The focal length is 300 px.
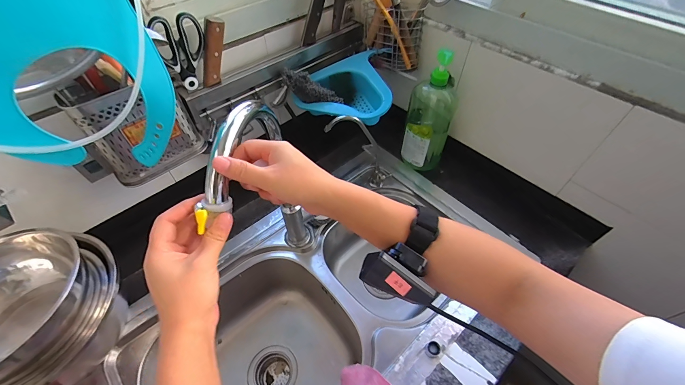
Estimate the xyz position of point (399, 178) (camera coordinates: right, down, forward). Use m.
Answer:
(0.155, -0.037, 0.816)

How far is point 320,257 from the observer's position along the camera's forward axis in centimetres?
67.5

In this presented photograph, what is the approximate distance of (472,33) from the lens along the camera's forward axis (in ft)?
2.21

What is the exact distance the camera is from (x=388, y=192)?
2.633ft

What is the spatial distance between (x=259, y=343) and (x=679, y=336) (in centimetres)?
74.5

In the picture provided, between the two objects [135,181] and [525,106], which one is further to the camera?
[525,106]

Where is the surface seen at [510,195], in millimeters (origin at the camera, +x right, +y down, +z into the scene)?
(426, 7, 763)

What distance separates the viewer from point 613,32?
0.52 meters

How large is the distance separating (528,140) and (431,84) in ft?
1.15

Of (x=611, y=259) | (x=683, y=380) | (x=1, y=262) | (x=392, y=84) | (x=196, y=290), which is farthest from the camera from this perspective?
(x=392, y=84)

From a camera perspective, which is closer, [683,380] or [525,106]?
[683,380]

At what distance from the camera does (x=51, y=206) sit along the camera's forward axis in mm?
532

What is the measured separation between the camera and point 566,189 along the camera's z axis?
0.66 m

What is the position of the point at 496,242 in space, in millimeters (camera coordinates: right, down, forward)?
(154, 50, 301)

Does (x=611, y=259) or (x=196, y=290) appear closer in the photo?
(x=196, y=290)

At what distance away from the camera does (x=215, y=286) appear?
283 mm

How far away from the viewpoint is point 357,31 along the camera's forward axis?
2.626 feet

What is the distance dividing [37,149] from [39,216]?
0.974ft

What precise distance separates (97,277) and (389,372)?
1.734 feet

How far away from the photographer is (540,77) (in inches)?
23.97

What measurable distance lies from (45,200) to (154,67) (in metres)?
0.37

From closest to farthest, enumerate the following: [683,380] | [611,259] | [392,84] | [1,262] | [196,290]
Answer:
[683,380]
[196,290]
[1,262]
[611,259]
[392,84]

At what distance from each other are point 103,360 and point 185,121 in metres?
0.43
